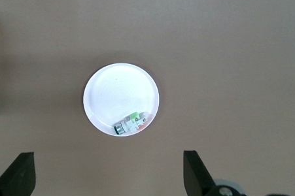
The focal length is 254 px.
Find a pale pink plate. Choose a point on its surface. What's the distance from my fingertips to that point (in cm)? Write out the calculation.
Where the fingertips would meet: at (109, 156), depth ≈ 16.4 cm
Pale pink plate: at (110, 90), depth ≈ 62.7 cm
Ahead = object depth - fingertip depth = 62.7 - 16.4 = 46.3 cm
Right of the fingertips ≈ -2.6 cm
Down from the fingertips ≈ 0.5 cm
Total distance = √(ahead² + right² + down²) = √(46.3² + (-2.6)² + 0.5²) = 46.4 cm
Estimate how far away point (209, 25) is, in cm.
61.1
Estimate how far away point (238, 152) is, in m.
0.66
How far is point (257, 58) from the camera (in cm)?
62.7
